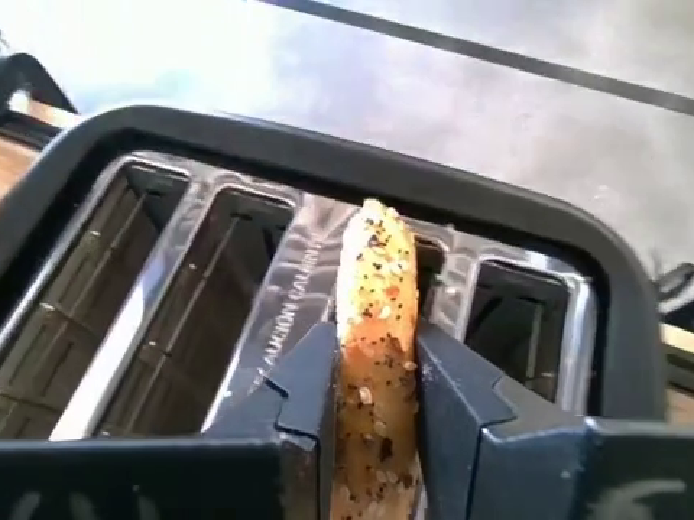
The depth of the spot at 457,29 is 174.3 cm.
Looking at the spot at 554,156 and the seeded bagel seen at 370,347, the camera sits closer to the seeded bagel seen at 370,347.
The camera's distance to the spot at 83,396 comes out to 14.7 cm.
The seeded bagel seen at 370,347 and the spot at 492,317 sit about 9.3 cm from each other.
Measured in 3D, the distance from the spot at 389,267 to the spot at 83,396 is 11.5 cm.
